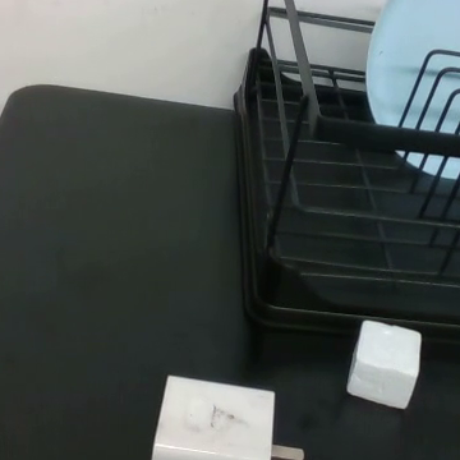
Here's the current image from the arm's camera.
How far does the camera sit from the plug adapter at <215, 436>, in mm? 373
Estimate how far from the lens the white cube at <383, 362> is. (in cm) 44.3
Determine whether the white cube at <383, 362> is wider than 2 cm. Yes
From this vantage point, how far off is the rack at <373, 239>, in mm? 540
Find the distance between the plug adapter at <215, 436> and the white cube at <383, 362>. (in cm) 12.0
